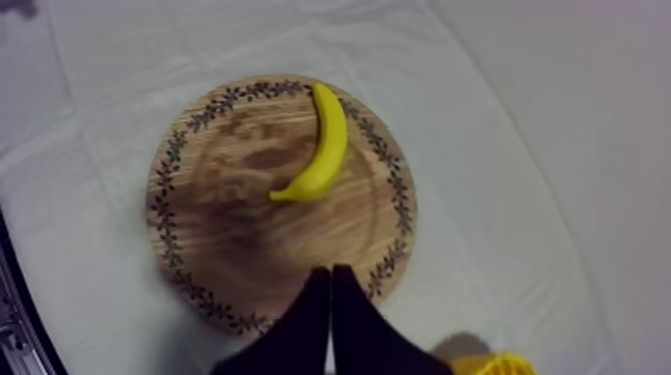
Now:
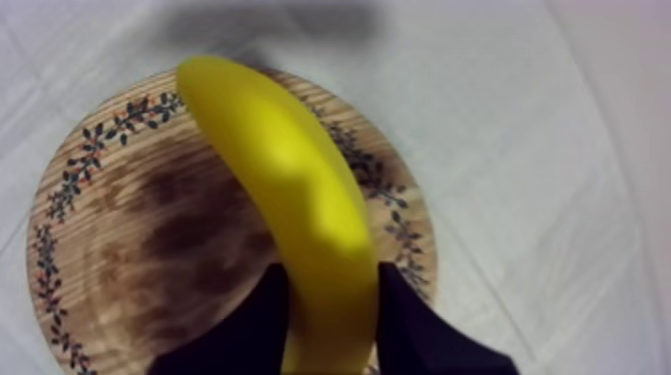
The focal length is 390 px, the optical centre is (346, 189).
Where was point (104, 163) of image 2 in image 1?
[234, 107]
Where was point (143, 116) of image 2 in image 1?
[263, 90]
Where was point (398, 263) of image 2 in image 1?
[393, 203]
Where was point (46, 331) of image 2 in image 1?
[150, 198]
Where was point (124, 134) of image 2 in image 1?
[250, 96]
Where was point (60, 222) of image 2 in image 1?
[193, 132]
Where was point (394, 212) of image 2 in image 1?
[392, 171]
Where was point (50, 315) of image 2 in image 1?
[159, 188]
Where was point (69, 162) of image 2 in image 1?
[212, 101]
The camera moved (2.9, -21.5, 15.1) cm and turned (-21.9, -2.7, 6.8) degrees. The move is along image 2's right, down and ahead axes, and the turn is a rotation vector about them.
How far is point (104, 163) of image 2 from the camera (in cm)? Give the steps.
In image 1: (234, 107)
Lens distortion: too large to triangulate
Depth ≈ 21.7 cm
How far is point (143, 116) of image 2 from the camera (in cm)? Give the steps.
In image 1: (263, 90)
Lens distortion: too large to triangulate
Depth ≈ 22.0 cm
